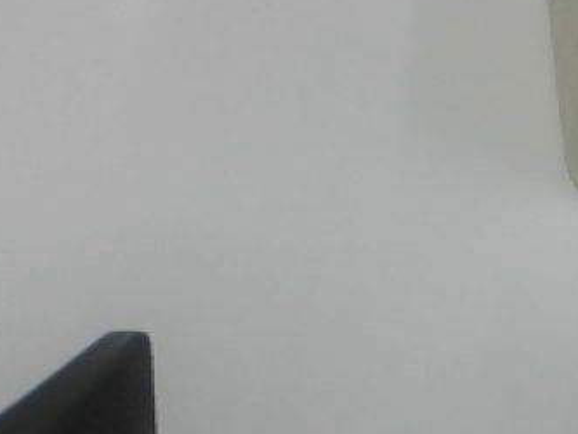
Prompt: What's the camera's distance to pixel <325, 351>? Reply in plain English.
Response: Pixel <325, 351> lies at roughly 40.1 centimeters from the camera.

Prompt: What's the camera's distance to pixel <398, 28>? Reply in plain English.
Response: Pixel <398, 28> lies at roughly 53.4 centimeters from the camera.

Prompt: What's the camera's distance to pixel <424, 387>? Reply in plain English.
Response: Pixel <424, 387> lies at roughly 38.6 centimeters from the camera.

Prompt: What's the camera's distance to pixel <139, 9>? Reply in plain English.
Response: Pixel <139, 9> lies at roughly 55.5 centimeters from the camera.

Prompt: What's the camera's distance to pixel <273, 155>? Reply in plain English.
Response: Pixel <273, 155> lies at roughly 47.5 centimeters from the camera.

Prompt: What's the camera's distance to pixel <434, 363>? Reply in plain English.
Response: Pixel <434, 363> lies at roughly 39.3 centimeters from the camera.

